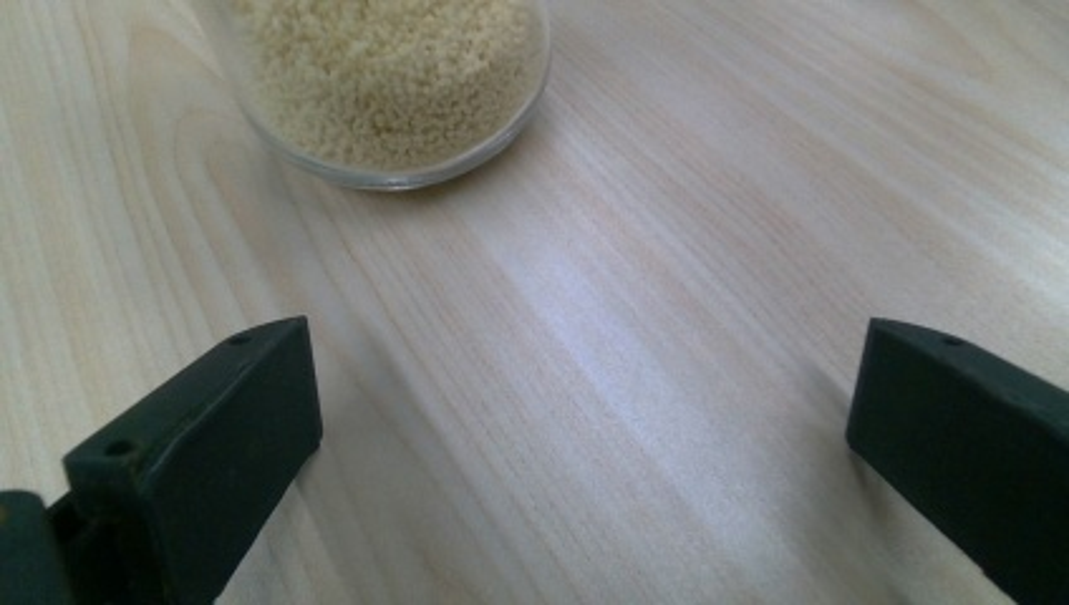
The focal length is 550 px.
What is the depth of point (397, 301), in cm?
14.2
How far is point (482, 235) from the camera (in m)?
0.151
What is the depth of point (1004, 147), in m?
0.166
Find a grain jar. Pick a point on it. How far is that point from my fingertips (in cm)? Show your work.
Where the fingertips would meet: at (576, 344), depth ≈ 11.2 cm
Grain jar: at (387, 86), depth ≈ 13.1 cm
Ahead = object depth - fingertip depth = 13.1 - 11.2 = 1.9 cm
Right of the fingertips ≈ -4.4 cm
Down from the fingertips ≈ -6.0 cm
Total distance = √(ahead² + right² + down²) = √(1.9² + (-4.4)² + (-6.0)²) = 7.7 cm
